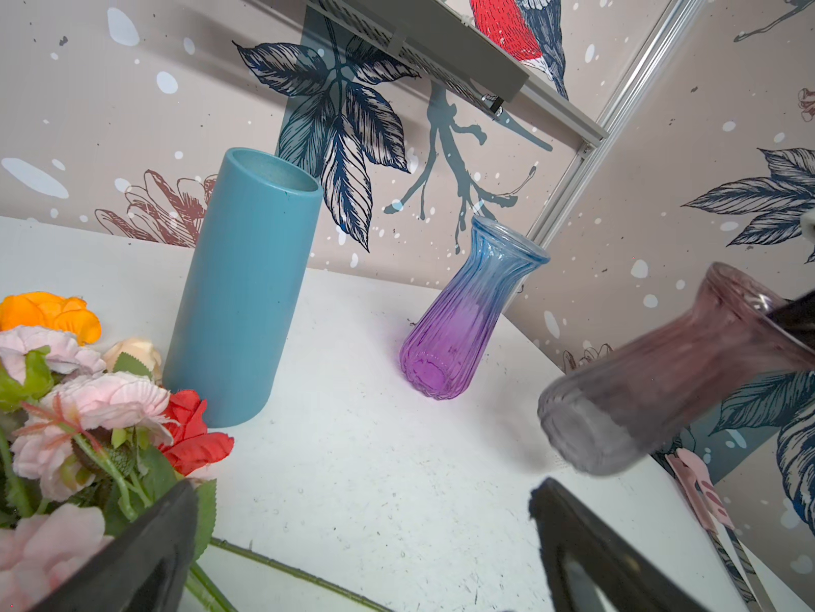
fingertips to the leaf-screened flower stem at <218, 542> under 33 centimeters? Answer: yes
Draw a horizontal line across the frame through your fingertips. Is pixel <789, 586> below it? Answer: Yes.
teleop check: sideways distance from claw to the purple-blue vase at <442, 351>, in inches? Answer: The arm's lateral step to align the jaws with the purple-blue vase at <442, 351> is 4.3 inches to the right.
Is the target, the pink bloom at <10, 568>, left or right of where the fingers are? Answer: Measured against the claw, the pink bloom at <10, 568> lies left.
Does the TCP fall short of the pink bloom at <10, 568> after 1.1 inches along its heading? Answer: no
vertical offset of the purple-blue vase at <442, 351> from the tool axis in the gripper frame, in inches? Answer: The up/down move of the end effector in its own frame that lines it up with the purple-blue vase at <442, 351> is 6.8 inches down.
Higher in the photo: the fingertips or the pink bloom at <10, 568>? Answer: In the photo, the fingertips appear higher than the pink bloom at <10, 568>.
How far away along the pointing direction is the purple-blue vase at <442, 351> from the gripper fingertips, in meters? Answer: Moving straight along its axis, the tool tip reaches the level of the purple-blue vase at <442, 351> after 0.312 meters.
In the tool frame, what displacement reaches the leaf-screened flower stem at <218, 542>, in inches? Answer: In the gripper's frame, the offset from the fingertips to the leaf-screened flower stem at <218, 542> is 3.9 inches to the left, 6.4 inches down and 3.3 inches forward.
